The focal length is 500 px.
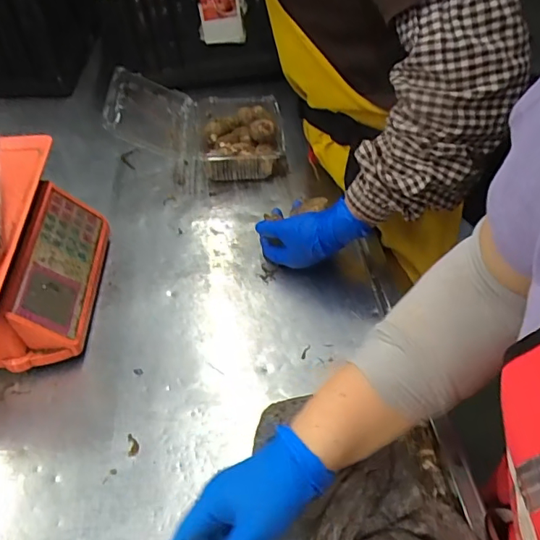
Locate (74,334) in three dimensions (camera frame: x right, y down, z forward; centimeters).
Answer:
(-21.5, 7.1, 54.7)

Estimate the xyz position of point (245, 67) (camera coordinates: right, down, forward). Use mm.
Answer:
(-48, -401, 985)

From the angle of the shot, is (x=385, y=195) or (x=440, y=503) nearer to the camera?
(x=440, y=503)

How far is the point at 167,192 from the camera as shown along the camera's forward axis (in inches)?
29.84

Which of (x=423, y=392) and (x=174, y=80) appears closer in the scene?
(x=423, y=392)

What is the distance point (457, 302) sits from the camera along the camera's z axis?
38.6 centimetres

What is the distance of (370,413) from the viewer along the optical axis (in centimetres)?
37.7

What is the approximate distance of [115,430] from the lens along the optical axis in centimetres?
51.3

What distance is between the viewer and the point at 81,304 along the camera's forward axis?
0.576 metres

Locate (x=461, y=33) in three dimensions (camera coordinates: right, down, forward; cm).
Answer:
(17.0, -20.9, 44.0)

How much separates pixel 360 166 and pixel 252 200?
0.839ft

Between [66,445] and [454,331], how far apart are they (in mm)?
389

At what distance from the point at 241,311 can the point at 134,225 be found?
219 mm

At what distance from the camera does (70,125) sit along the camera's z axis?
34.62 inches

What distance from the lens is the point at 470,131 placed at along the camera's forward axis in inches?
18.72

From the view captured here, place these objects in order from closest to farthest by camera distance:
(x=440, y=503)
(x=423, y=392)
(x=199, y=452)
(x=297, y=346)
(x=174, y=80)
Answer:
(x=423, y=392)
(x=440, y=503)
(x=199, y=452)
(x=297, y=346)
(x=174, y=80)

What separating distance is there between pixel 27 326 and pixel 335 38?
0.459 metres

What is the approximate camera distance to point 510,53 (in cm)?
45.2

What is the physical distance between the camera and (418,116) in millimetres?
481

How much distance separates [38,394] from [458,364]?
430mm

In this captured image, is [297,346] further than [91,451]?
Yes

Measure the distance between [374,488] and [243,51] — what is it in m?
0.810

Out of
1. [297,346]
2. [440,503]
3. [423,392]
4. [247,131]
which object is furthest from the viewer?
[247,131]
